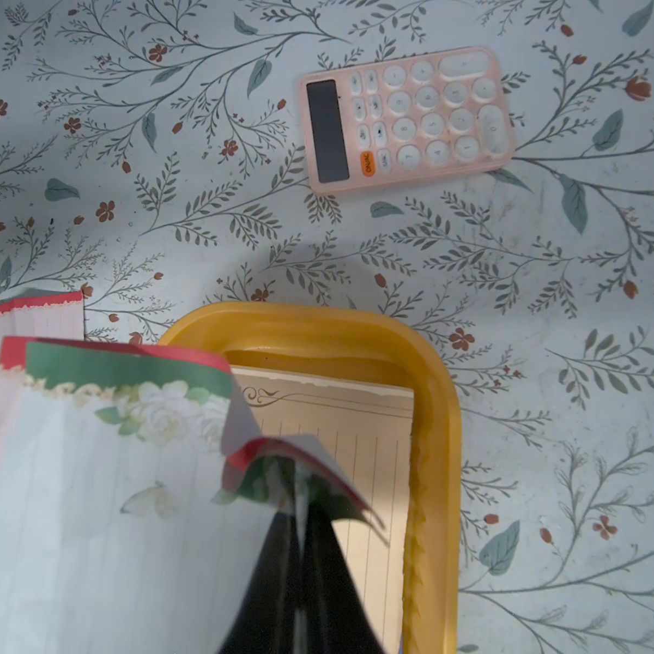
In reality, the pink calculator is 0.087m wide.
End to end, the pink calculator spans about 0.141m.
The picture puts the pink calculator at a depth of 0.257m.
